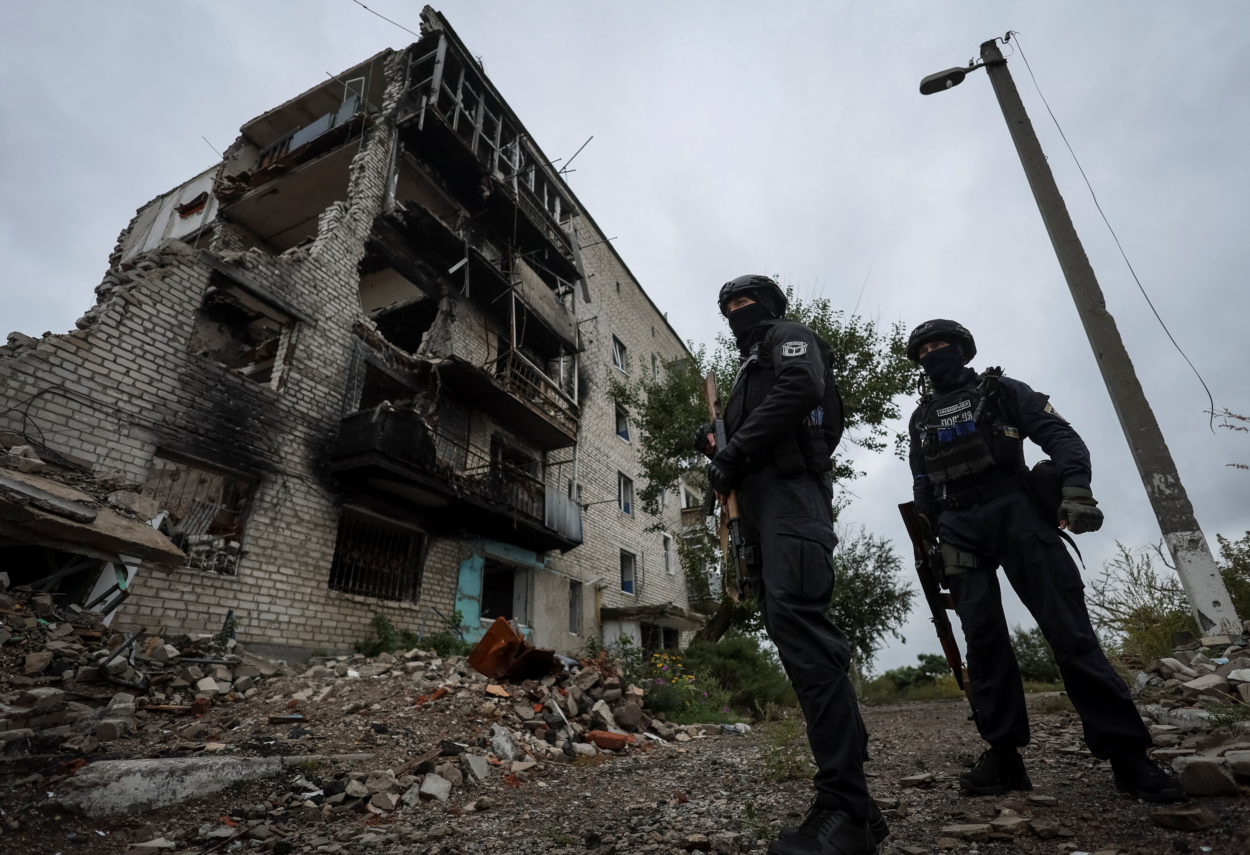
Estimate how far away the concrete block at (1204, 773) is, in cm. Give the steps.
Edges: (1176, 776), (1233, 776)
Real size: about 17.1 cm
Size in pixels = 1233 - 1176 = 57 px
Focal length: about 580 px
Distance = focal length * real size / size in pixels = 580 * 17.1 / 57 = 174.0 cm
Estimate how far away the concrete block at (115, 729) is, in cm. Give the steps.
Edges: (94, 730), (130, 728)
Real size: about 20.6 cm
Size in pixels = sqrt((130 - 94)^2 + (730 - 728)^2) = 36 px
Distance = focal length * real size / size in pixels = 580 * 20.6 / 36 = 331.9 cm
